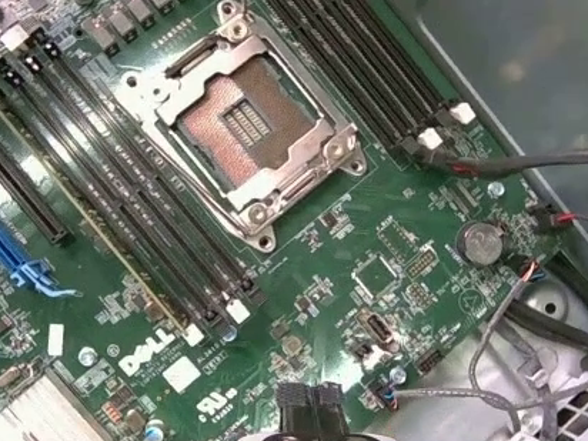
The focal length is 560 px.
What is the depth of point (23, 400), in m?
0.233
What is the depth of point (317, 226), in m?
0.262
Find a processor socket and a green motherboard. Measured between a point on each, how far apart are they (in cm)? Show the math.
Processor socket: at (236, 112), depth ≈ 25.7 cm
Green motherboard: at (186, 317), depth ≈ 24.5 cm
Difference in the image plane ≈ 9.4 cm
Depth difference = 25.7 - 24.5 = 1.2 cm
Total distance = √(difference in the image plane² + depth difference²) = √(9.4² + 1.2²) = 9.5 cm
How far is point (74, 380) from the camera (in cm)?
24.6
